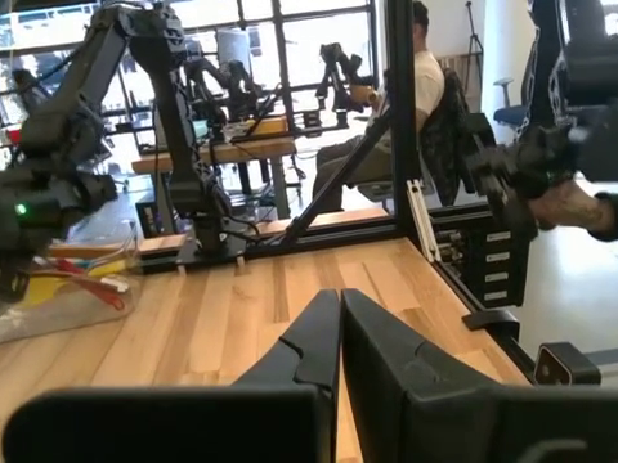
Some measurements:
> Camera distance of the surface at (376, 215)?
Close to 34 inches.
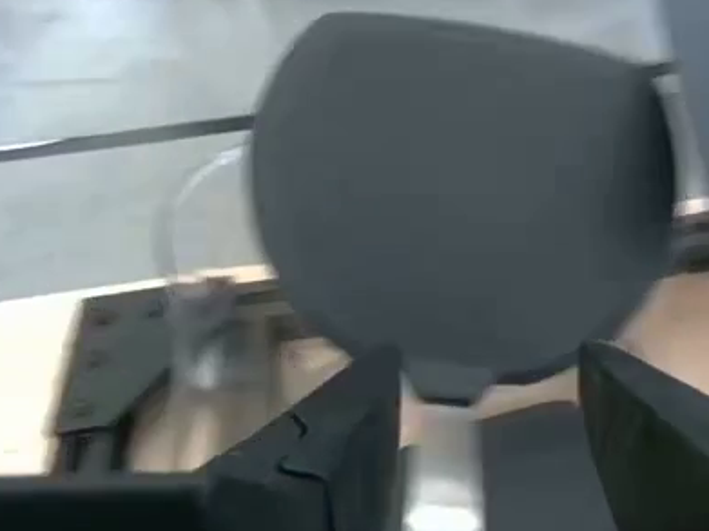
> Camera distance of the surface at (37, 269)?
Close to 64 inches.
